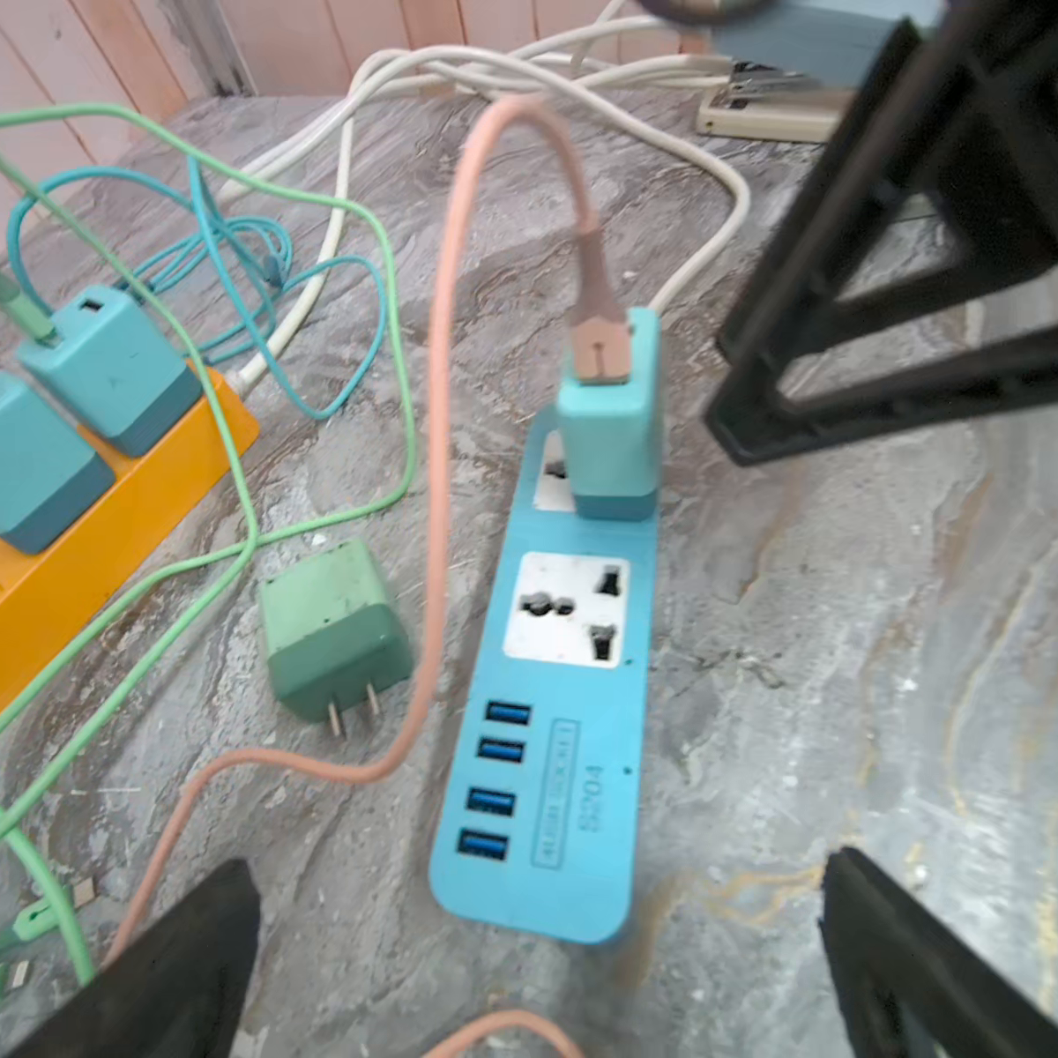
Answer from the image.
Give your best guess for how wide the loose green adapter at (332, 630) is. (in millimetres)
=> 41 millimetres
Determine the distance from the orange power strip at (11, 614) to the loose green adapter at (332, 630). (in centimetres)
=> 12.2 centimetres
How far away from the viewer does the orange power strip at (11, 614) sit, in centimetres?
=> 20.7 centimetres
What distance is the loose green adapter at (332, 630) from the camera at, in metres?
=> 0.184 metres
